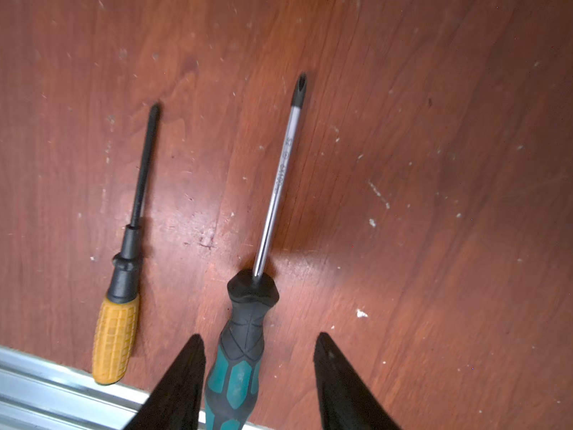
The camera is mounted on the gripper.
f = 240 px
Prompt: If you widened the canvas to add room next to the yellow screwdriver at pixel (116, 323) on the side away from the green-handled screwdriver at pixel (231, 388), which edge would you extend, left or right?
1. right 2. left
Response: 2

Prompt: In a per-half count of items, which half's total, left or right, does the yellow screwdriver at pixel (116, 323) add to?
1. left 2. right
Response: 1

